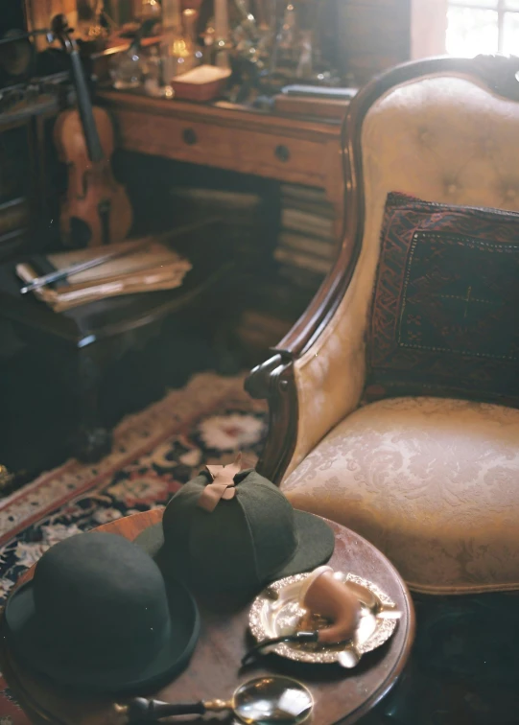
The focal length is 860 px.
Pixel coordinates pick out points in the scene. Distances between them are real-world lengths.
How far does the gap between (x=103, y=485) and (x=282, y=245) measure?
986mm

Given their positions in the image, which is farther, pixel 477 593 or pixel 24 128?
pixel 24 128

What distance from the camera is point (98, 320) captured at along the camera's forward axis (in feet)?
7.39

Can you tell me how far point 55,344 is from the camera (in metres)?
2.24

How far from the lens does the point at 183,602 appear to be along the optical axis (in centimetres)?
117

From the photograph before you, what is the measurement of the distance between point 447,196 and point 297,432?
2.03 feet

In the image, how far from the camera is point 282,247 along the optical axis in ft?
9.04

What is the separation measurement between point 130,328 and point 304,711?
1.40 meters

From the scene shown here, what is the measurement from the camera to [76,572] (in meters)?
1.04

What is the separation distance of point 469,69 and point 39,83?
1.36m

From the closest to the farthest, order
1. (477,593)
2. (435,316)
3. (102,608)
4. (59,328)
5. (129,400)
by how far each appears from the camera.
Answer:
(102,608)
(477,593)
(435,316)
(59,328)
(129,400)

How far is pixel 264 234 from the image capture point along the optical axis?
2867 millimetres

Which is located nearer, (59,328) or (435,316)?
(435,316)

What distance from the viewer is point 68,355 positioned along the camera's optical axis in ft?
7.27

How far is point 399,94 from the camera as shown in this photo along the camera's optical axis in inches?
72.4

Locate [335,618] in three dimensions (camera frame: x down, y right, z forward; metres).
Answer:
(0.33, 0.10, 1.12)

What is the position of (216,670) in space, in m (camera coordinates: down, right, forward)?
(0.39, -0.05, 1.08)

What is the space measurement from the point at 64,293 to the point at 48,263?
19 centimetres

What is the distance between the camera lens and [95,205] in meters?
2.68

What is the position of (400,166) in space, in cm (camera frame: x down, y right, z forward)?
(-41, 30, 182)

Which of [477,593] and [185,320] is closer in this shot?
[477,593]

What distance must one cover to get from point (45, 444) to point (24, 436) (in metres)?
0.08

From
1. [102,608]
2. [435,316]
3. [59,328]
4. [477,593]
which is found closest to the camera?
[102,608]
